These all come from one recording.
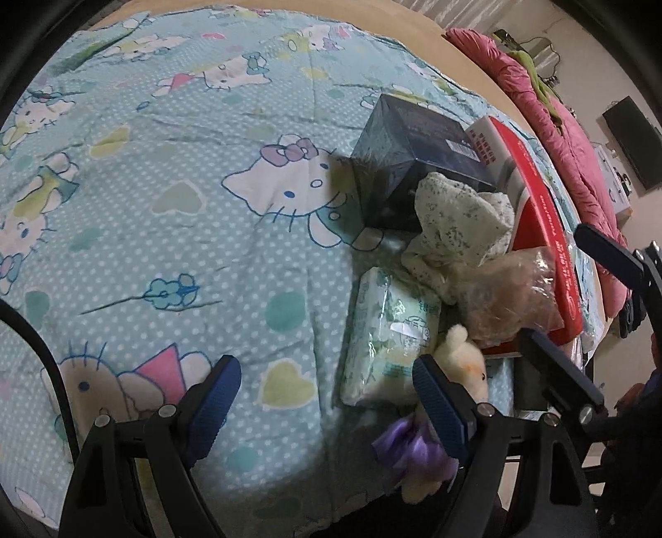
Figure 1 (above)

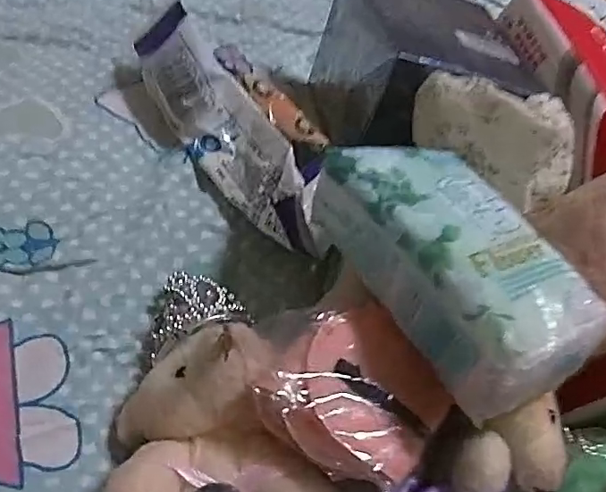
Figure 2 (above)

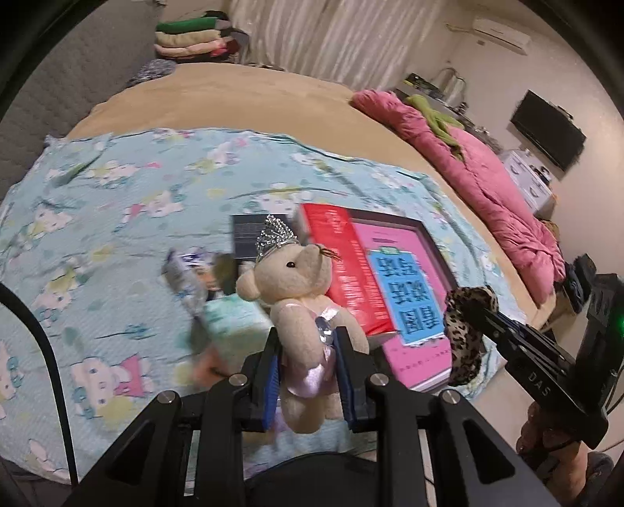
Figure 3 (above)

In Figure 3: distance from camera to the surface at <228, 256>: 32 cm
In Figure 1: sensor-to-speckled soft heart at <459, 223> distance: 11 cm
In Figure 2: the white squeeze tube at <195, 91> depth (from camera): 19 cm
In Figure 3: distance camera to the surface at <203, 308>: 21 cm
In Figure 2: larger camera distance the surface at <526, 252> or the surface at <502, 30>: The surface at <502, 30>
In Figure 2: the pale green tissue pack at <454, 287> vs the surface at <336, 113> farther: The surface at <336, 113>
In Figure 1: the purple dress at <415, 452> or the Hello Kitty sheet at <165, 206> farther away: The Hello Kitty sheet
